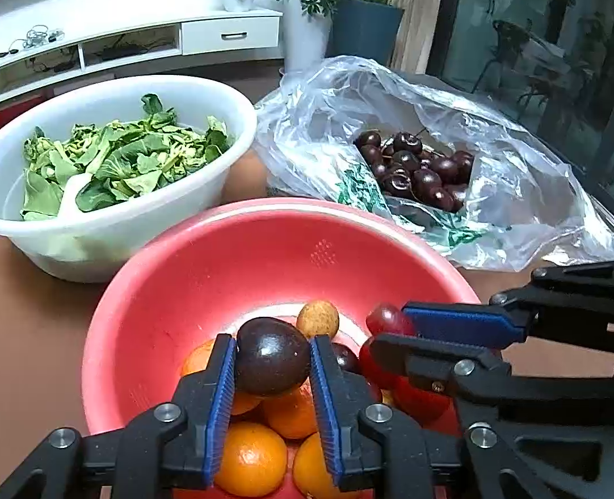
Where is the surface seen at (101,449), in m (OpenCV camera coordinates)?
(-0.047, 0.048, 0.063)

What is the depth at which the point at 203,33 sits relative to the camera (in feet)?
4.63

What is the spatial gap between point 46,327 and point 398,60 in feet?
8.26

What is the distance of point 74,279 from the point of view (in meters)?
0.20

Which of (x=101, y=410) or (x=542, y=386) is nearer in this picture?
(x=542, y=386)

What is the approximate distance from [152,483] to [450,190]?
29.5 centimetres

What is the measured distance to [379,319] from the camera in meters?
0.16

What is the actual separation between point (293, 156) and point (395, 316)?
0.430ft

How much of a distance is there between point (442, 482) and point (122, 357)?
132 millimetres

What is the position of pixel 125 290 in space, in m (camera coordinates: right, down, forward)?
(-0.086, 0.019, 0.150)

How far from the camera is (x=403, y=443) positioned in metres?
0.07

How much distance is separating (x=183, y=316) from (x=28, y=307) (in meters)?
0.13

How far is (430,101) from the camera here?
0.27 m

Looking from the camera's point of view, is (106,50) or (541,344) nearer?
(541,344)

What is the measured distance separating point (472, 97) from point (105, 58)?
1.76 m

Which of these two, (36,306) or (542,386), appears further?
(36,306)

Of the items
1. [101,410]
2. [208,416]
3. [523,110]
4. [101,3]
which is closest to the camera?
[208,416]

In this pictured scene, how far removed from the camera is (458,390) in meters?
0.10

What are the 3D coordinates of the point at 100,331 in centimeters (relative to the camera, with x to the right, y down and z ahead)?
(-8.9, 3.6, 13.1)

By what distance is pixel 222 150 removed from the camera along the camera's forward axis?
0.25 m

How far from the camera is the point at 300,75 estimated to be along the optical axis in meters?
0.25

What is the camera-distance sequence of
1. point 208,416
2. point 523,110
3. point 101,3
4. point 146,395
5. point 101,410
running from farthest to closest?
point 523,110, point 101,3, point 146,395, point 101,410, point 208,416

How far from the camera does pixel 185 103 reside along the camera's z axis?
29.6 cm
